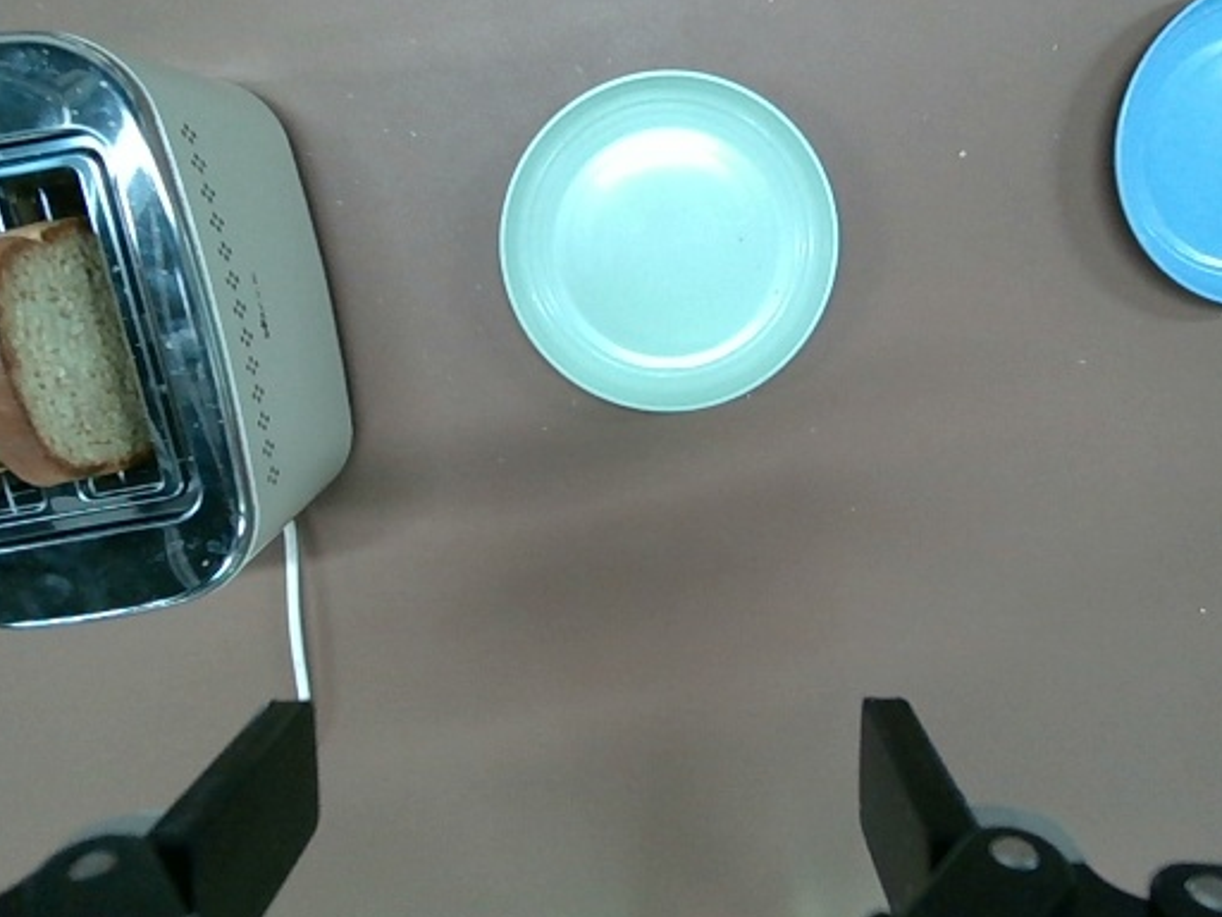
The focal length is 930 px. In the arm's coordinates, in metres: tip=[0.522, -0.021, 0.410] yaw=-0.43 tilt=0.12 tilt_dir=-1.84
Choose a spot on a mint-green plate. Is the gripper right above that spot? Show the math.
Mint-green plate: at (671, 216)
Going straight down, the gripper lands at: (619, 333)
Gap right in the image ≈ 0.033 m
Gap up in the image ≈ 0.070 m
Image right, in the arm's axes = (cos(yaw), sin(yaw)) = (cos(-0.43), sin(-0.43)) = (0.909, -0.417)
Image up, in the arm's axes = (-sin(yaw), cos(yaw)) = (0.417, 0.909)
Move = gap right * image right + gap up * image up = 0.033 * (0.909, -0.417) + 0.070 * (0.417, 0.909) = (0.059, 0.050) m
Target = tip + move = (0.522, -0.021) + (0.059, 0.050) = (0.581, 0.029) m
Length of the move = sqrt(0.059^2 + 0.050^2) = 0.077 m
Lined up (within 0.02 m)? 0.077 >= 0.02, so no
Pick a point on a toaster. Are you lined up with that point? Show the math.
Toaster: at (8, 132)
Going straight down, the gripper lands at: (619, 333)
Gap right in the image ≈ -0.238 m
Gap up in the image ≈ 0.116 m
Image right, in the arm's axes = (cos(yaw), sin(yaw)) = (cos(-0.43), sin(-0.43)) = (0.909, -0.417)
Image up, in the arm's axes = (-sin(yaw), cos(yaw)) = (0.417, 0.909)
Move = gap right * image right + gap up * image up = -0.238 * (0.909, -0.417) + 0.116 * (0.417, 0.909) = (-0.168, 0.205) m
Target = tip + move = (0.522, -0.021) + (-0.168, 0.205) = (0.354, 0.184) m
Length of the move = sqrt((-0.168)^2 + 0.205^2) = 0.265 m
Lined up (within 0.02 m)? 0.265 >= 0.02, so no
